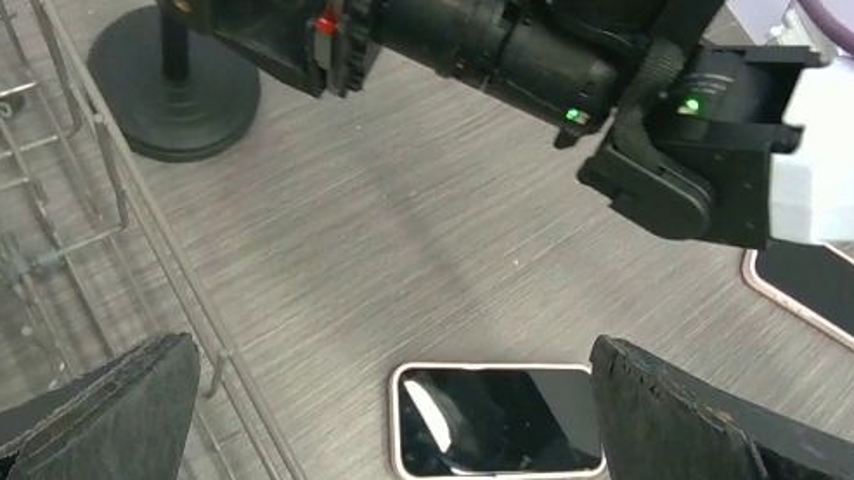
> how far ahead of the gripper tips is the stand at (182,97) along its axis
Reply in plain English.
11.3 in ahead.
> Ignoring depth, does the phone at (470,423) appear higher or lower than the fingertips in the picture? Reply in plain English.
The phone at (470,423) is lower in the picture.
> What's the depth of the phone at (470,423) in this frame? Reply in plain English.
About 17.4 in.
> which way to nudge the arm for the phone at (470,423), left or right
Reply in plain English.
Looks like right.
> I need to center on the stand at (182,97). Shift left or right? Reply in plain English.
For the stand at (182,97), it's left.
